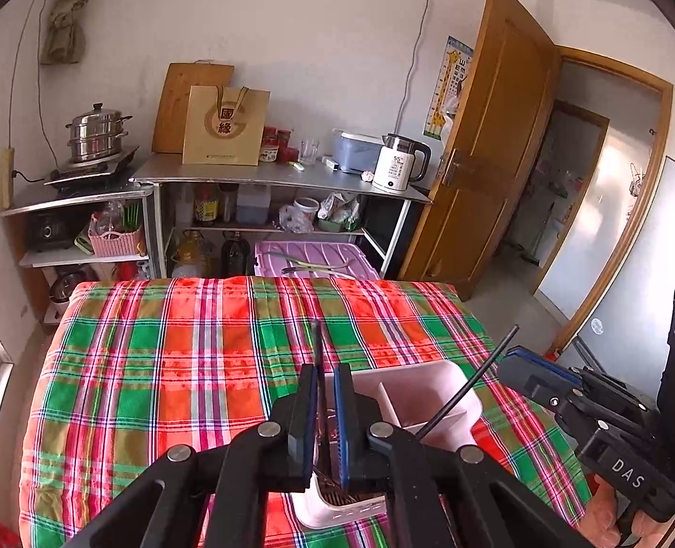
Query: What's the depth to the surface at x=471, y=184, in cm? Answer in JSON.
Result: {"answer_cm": 131.1}
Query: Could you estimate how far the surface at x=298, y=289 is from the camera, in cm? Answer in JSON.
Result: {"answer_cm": 50.4}
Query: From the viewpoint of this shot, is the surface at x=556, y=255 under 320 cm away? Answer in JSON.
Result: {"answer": true}
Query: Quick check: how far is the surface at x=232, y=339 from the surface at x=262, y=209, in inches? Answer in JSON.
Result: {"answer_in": 41.5}
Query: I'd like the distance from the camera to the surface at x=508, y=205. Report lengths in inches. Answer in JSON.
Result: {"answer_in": 62.3}
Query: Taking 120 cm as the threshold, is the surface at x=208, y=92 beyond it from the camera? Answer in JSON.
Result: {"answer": false}
